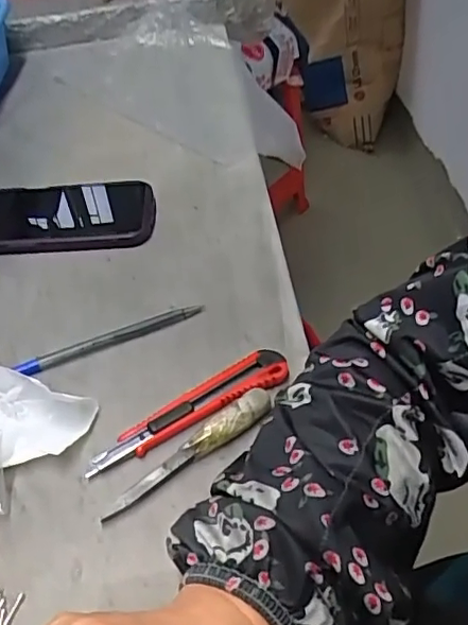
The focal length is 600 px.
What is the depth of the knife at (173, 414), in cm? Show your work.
Edge pixels: (89, 464), (287, 361)
Real size across the view ~ 13.4 cm
Apparent size = sqrt((287 - 89)**2 + (464 - 361)**2) = 223 px
Distance from the camera = focal length * real size / apparent size = 600 * 13.4 / 223 = 36.1 cm
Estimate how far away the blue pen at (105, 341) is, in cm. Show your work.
Edge pixels: (17, 372), (201, 305)
Real size across the view ~ 13.5 cm
Apparent size = sqrt((201 - 17)**2 + (372 - 305)**2) = 196 px
Distance from the camera = focal length * real size / apparent size = 600 * 13.5 / 196 = 41.3 cm
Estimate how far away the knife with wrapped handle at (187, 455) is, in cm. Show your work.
Edge pixels: (103, 515), (274, 396)
Real size across the view ~ 11.7 cm
Apparent size = sqrt((274 - 103)**2 + (515 - 396)**2) = 208 px
Distance from the camera = focal length * real size / apparent size = 600 * 11.7 / 208 = 33.8 cm
